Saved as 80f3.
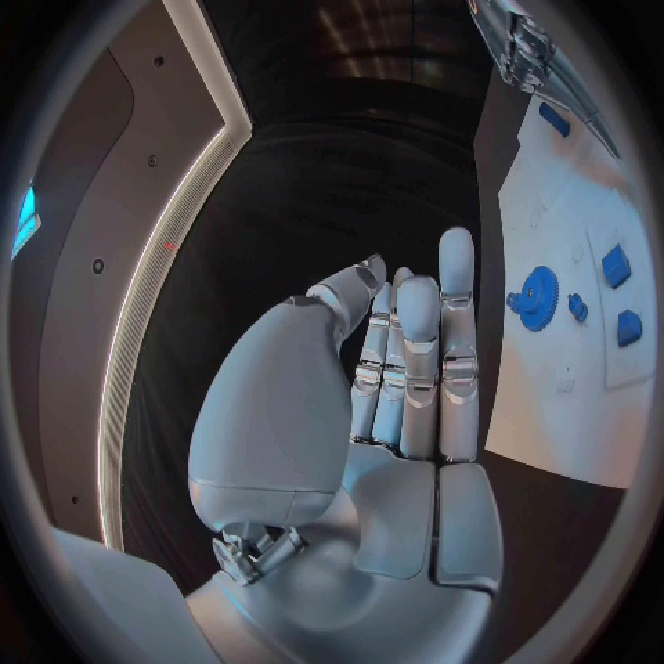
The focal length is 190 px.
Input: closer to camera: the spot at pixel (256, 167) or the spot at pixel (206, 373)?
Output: spot at pixel (206, 373)
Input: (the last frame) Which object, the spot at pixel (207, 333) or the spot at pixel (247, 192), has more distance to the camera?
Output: spot at pixel (247, 192)
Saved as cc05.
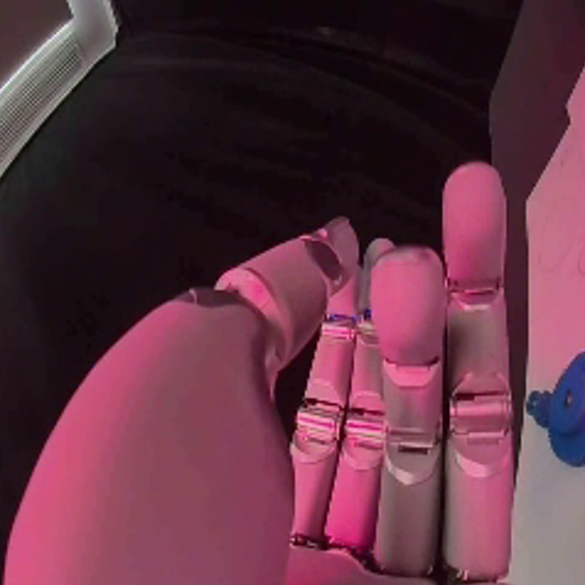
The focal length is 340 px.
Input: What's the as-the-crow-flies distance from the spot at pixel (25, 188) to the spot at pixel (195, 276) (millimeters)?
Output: 797
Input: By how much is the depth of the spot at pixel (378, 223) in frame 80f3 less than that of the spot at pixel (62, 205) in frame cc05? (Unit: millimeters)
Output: 154
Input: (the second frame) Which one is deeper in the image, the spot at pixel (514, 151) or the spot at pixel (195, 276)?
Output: spot at pixel (195, 276)
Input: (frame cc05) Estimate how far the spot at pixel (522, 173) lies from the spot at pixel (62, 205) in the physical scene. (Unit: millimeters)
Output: 1139
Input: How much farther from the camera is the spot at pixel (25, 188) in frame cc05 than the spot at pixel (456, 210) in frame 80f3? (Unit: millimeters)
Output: 261
